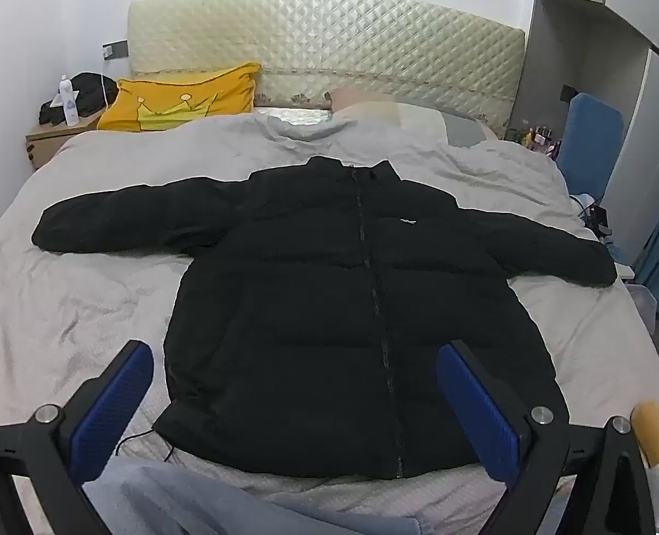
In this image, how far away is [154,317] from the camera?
45.1 cm

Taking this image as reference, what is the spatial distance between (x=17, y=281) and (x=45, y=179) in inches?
16.65

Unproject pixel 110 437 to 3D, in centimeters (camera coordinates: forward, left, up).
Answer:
(7.2, 6.1, -5.0)

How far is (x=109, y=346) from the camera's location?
39.9cm

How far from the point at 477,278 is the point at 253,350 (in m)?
0.391

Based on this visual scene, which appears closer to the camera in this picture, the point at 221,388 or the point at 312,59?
the point at 221,388

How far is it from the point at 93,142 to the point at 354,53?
3.271 ft

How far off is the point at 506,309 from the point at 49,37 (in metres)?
1.924

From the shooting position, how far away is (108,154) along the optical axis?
0.772 metres

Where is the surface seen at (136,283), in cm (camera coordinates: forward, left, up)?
(49.4, 31.8, -3.0)

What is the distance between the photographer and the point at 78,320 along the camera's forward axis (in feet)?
1.379

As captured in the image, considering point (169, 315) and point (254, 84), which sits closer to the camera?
point (169, 315)

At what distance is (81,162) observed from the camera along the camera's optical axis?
740 millimetres

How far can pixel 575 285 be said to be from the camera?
0.602m

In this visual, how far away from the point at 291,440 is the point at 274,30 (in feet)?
4.260

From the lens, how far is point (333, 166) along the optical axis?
73.0cm

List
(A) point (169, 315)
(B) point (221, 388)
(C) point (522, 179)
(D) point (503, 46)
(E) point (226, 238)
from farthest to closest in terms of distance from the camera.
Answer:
(D) point (503, 46), (C) point (522, 179), (E) point (226, 238), (A) point (169, 315), (B) point (221, 388)

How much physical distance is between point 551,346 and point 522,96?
124.9 cm

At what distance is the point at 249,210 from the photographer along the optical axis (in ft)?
1.959

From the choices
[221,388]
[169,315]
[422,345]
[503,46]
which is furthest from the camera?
[503,46]

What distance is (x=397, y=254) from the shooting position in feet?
1.826

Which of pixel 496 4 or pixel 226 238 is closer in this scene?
pixel 226 238

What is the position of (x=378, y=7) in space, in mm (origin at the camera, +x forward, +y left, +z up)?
(978, -216, 963)
